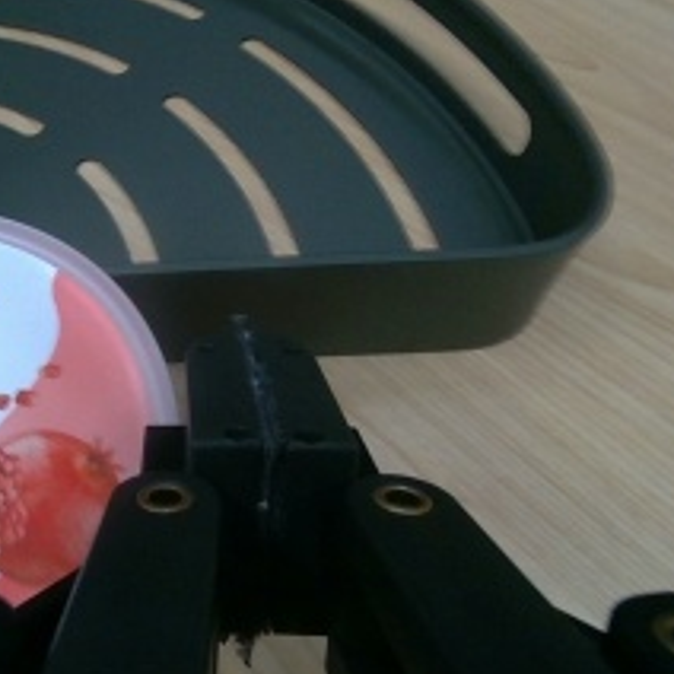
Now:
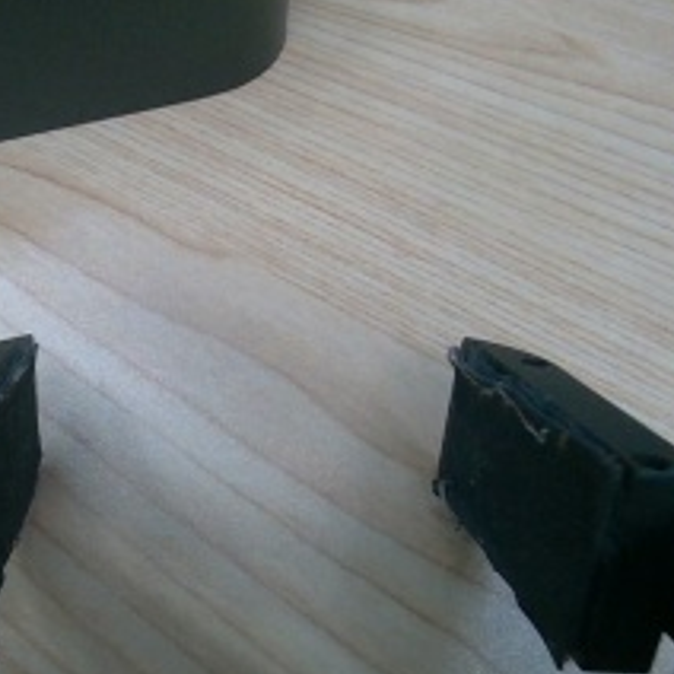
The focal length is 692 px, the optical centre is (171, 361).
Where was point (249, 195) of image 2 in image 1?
[490, 452]
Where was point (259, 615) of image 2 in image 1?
out of view
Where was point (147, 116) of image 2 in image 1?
[416, 358]
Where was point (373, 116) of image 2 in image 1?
[605, 398]
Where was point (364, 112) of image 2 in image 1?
[597, 393]
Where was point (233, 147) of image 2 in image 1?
[482, 404]
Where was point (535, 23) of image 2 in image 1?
out of view
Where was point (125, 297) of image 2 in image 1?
hidden
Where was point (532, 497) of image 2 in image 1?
on the gripper
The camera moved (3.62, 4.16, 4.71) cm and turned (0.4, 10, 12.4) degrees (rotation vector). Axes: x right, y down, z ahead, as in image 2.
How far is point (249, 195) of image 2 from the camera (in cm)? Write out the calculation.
In image 1: (490, 452)
Lens distortion: small
Corrected for the turn = (490, 452) rotated by (-0.4, -10, -12.4) degrees = (366, 397)
Parallax in y = 397 - 195 = 202 px
Pixels from centre = 397 - 361 = 36 px
Depth = (focal length · move down - pixels from centre · move ahead) / parallax = (692 · 4.16 - 36 · 4.71) / 202 = (2878.72 - 169.56) / 202 = 2709.16 / 202 = 13.4 cm
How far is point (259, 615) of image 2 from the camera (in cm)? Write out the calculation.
In image 1: out of view, so can't triangulate
Depth ≈ 9.6 cm
